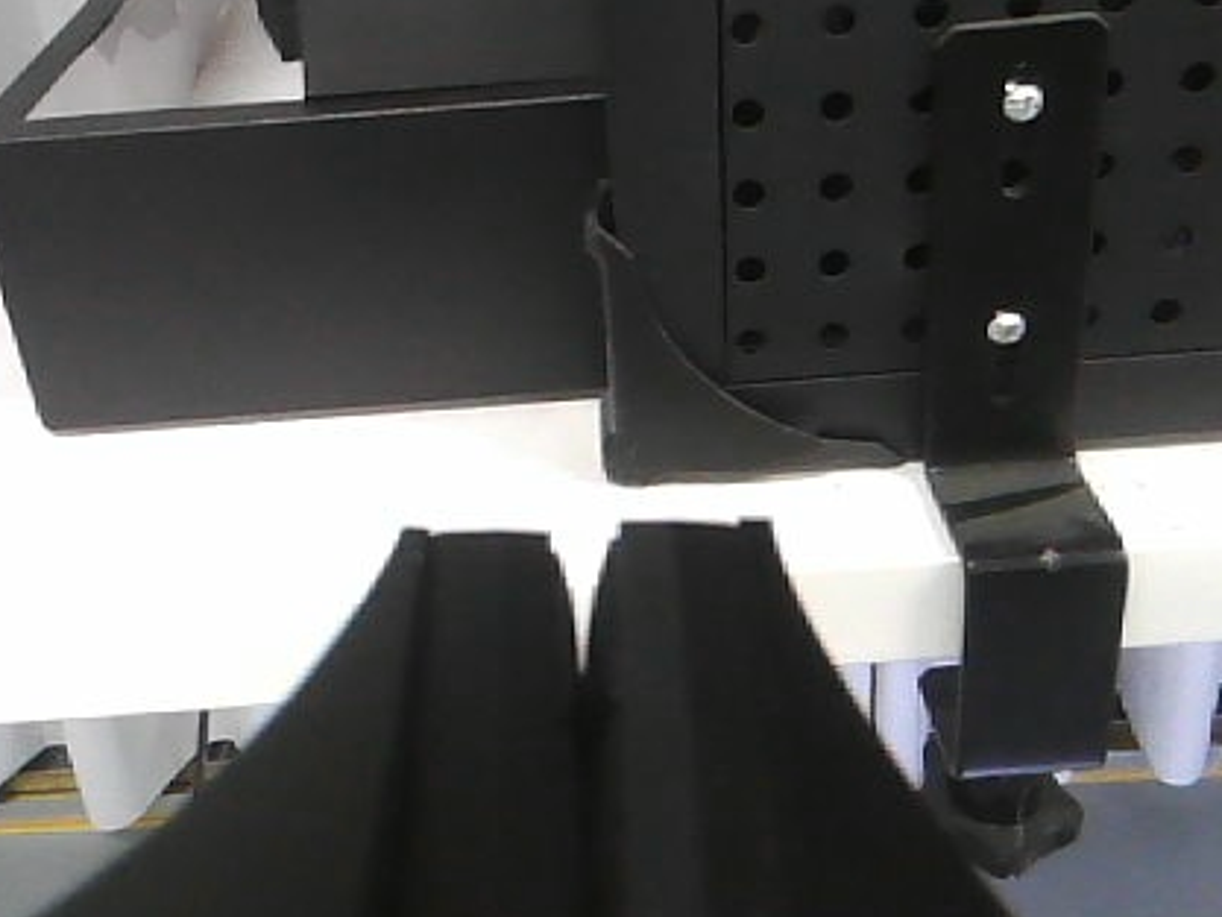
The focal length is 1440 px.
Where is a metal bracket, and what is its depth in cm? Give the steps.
Position in the image: (1021, 707)
Endpoints: (1025, 21), (1025, 774)
Size in the image = 774 − 21 = 753 px
Physical size ≈ 14.6 cm
Distance from the camera = focal length × physical size / size in the image = 1440 × 14.6 / 753 = 27.9 cm
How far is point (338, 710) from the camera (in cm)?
8.5
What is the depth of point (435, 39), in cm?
30.1
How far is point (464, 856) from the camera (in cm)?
7.6
